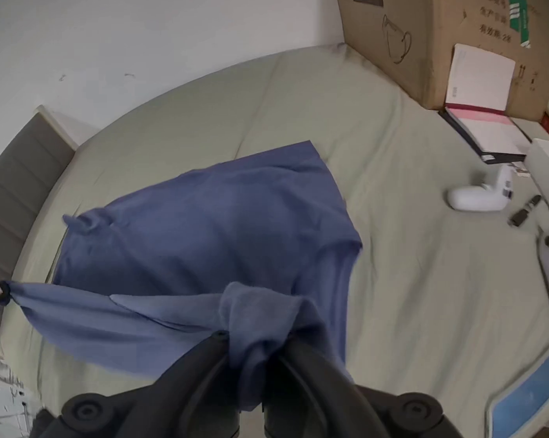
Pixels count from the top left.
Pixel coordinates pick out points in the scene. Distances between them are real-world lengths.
Question: How far off is the point at (161, 285) from the point at (391, 280)?
Answer: 283 millimetres.

Question: Could you estimate how far the point at (161, 285) is from the camera?
Answer: 262 millimetres.

Question: i need the depth for the point at (413, 176)
Answer: 285 millimetres.

Question: Tell me how far into the scene the point at (364, 108) sits, measured from the camera.
Answer: 397 millimetres.

Question: Camera distance of the point at (391, 280)?
Answer: 218 millimetres.

Question: Estimate how far from the lens the point at (408, 368) is.
Answer: 162 millimetres.

